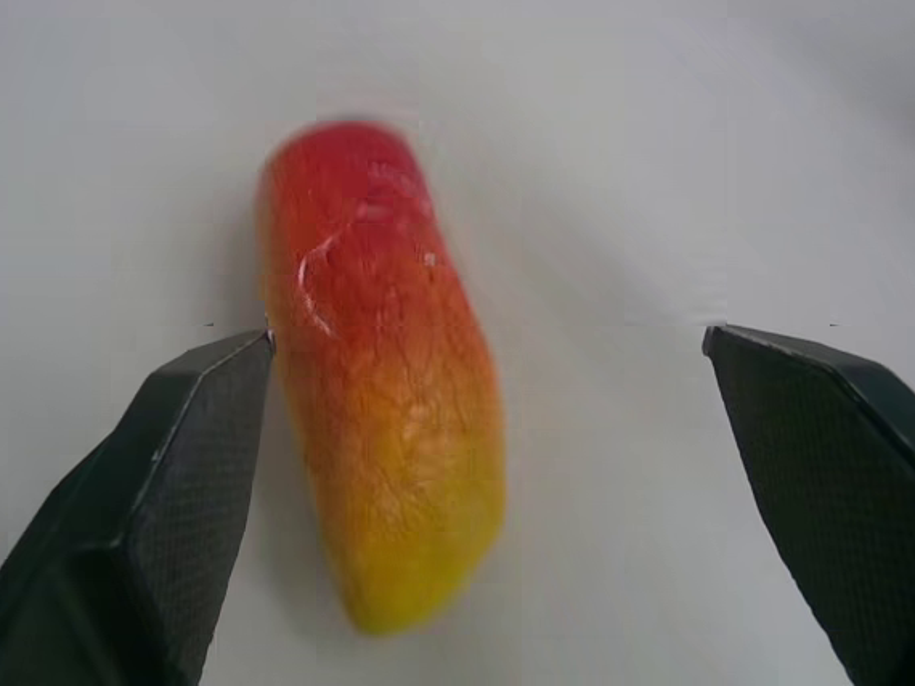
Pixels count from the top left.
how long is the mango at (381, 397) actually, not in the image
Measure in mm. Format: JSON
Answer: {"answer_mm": 118}
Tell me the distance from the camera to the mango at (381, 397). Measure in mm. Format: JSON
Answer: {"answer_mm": 130}
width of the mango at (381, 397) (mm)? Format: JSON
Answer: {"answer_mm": 49}
